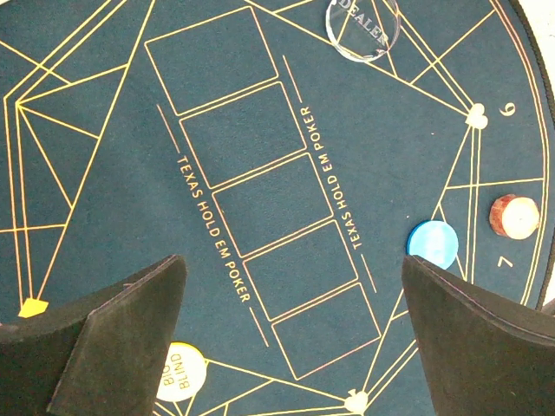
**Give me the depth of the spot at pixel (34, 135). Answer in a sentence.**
I'd say 28.8 cm.

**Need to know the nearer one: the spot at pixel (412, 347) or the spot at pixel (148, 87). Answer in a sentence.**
The spot at pixel (148, 87) is in front.

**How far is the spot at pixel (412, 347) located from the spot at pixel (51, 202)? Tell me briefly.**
33.6 cm or so.

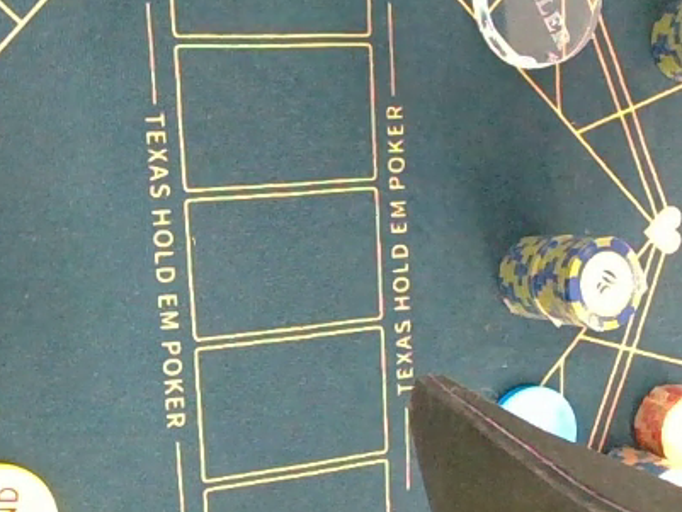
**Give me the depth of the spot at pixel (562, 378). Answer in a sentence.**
I'd say 38.6 cm.

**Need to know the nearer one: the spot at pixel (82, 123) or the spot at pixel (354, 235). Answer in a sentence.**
The spot at pixel (82, 123) is in front.

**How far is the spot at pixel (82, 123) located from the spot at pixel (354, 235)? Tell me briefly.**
12.8 cm or so.

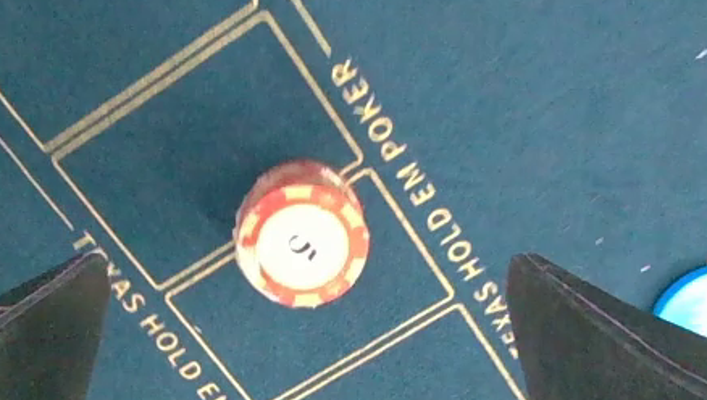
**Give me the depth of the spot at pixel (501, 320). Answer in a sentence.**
I'd say 26.4 cm.

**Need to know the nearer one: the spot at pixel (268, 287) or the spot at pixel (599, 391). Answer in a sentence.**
The spot at pixel (599, 391) is in front.

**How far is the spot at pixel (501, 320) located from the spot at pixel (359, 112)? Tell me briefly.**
9.7 cm or so.

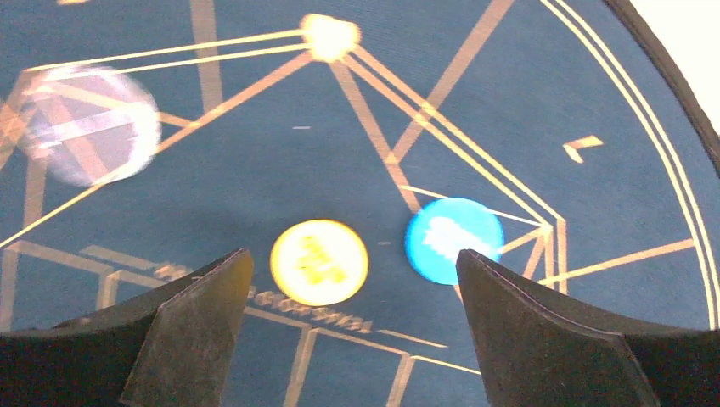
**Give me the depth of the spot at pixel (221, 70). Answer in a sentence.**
I'd say 19.4 cm.

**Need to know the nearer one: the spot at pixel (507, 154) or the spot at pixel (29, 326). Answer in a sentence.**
The spot at pixel (507, 154) is in front.

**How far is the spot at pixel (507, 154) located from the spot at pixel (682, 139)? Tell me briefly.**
9.0 cm or so.

